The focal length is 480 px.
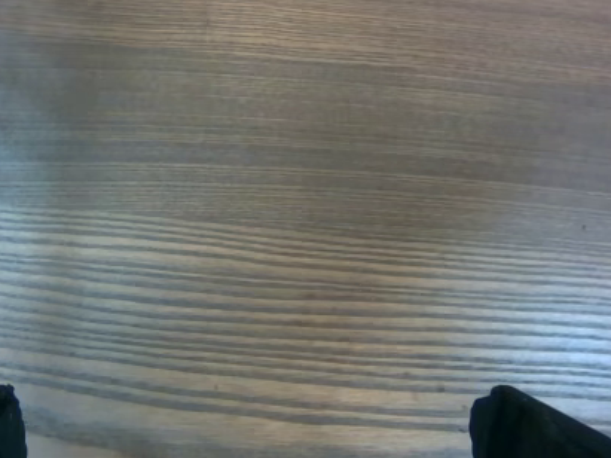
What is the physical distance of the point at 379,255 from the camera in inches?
12.68

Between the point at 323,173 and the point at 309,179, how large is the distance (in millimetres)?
10

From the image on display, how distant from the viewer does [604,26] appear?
391 mm

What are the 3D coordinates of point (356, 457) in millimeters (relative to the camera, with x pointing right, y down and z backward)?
(30, 139, -293)

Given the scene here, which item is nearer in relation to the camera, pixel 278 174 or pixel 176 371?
pixel 176 371

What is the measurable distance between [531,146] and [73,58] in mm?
323

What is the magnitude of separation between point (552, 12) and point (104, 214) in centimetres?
35.9

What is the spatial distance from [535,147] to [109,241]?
29.9cm

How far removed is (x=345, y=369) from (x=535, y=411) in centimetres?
22.5

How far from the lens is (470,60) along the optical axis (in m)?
0.365

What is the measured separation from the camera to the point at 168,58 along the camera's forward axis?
0.326m

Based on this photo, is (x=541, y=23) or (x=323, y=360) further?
(x=541, y=23)

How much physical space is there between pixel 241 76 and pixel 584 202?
0.254 meters

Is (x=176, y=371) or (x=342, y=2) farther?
(x=342, y=2)

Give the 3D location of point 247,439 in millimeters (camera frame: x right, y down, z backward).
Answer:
(-35, 126, -284)

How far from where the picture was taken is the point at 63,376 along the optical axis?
0.272m

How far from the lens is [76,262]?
28.7 centimetres

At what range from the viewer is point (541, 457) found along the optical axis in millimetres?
82

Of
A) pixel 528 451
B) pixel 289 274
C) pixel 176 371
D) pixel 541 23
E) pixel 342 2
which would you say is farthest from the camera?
pixel 541 23

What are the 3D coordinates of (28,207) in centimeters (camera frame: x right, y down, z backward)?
(-17.5, -1.4, -28.9)

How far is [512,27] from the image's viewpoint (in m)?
0.377

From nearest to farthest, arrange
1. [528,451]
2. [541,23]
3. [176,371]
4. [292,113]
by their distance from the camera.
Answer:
1. [528,451]
2. [176,371]
3. [292,113]
4. [541,23]

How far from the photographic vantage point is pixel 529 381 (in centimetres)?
32.2
